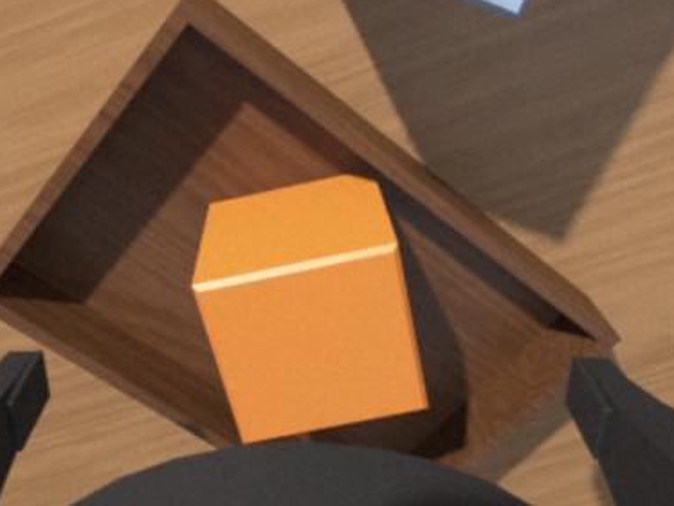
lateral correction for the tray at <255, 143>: left
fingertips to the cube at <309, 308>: 1.6 cm
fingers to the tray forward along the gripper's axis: 5.8 cm
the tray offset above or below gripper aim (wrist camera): 2.8 cm up
